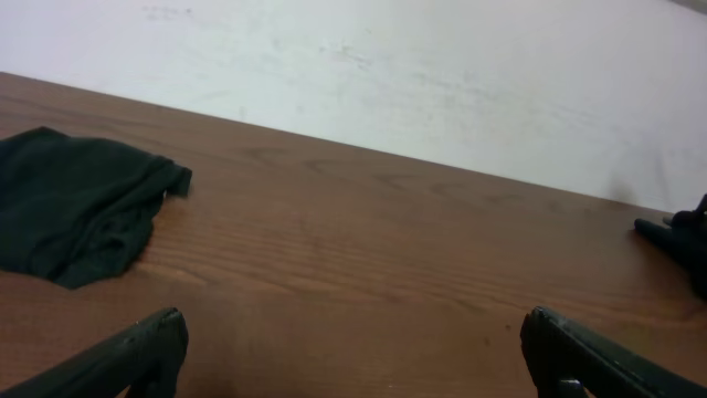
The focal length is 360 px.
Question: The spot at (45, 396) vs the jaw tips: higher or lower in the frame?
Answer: lower

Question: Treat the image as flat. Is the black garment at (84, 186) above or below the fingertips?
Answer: above

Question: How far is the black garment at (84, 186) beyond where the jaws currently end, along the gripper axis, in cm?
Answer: 21.6

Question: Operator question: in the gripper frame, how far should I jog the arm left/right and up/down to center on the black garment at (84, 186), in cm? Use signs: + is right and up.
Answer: (-24.1, -5.5)

